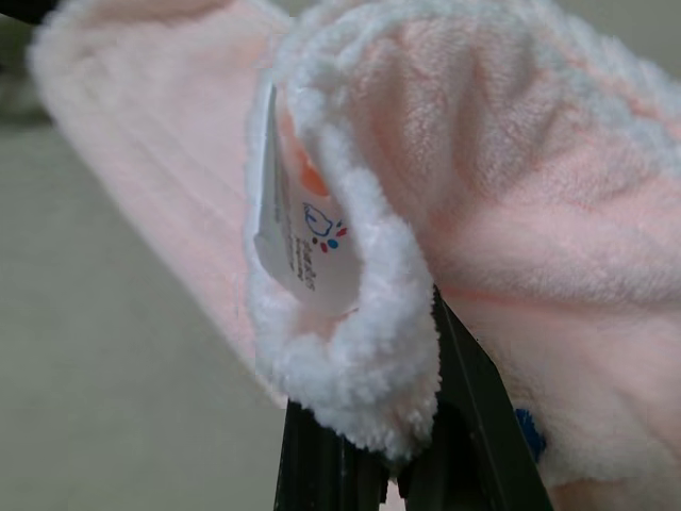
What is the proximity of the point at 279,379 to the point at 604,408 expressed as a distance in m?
0.070

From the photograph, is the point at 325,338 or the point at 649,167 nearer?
the point at 325,338

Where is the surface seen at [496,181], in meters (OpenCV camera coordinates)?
(0.034, -0.016, 0.091)

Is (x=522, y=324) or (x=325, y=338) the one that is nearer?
(x=325, y=338)

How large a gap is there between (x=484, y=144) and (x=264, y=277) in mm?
56

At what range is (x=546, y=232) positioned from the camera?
9.0 cm

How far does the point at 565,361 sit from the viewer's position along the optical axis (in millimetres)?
90

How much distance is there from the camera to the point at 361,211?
0.210ft

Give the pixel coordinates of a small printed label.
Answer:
(310,250)

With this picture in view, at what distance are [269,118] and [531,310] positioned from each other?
0.223 feet

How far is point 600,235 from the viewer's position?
0.088 meters

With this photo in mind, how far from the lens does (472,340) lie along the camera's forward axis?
7.1 cm

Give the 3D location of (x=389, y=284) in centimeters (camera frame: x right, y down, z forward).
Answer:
(0.8, 0.4, 6.1)

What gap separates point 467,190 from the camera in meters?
0.091

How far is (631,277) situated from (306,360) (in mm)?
72

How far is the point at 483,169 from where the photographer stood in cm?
9.0

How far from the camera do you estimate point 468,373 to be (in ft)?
0.215
